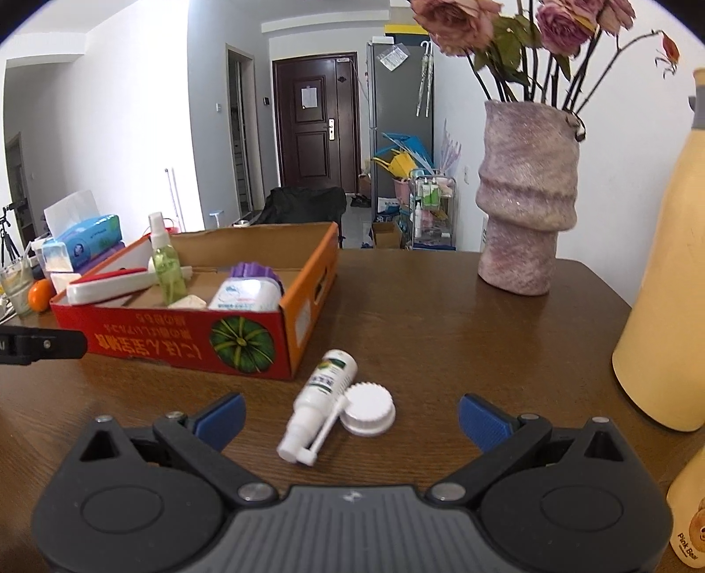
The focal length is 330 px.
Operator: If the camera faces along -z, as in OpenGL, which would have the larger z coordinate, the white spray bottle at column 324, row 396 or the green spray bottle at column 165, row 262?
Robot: the white spray bottle
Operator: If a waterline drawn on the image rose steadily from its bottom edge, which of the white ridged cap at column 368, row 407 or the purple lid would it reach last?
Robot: the purple lid
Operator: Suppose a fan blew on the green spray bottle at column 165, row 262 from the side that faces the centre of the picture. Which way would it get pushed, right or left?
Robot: left
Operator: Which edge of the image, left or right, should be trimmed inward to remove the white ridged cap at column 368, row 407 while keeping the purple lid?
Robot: right
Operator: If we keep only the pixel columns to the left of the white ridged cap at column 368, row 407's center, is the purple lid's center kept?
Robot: yes
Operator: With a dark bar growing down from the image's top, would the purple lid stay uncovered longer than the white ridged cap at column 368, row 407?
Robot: no
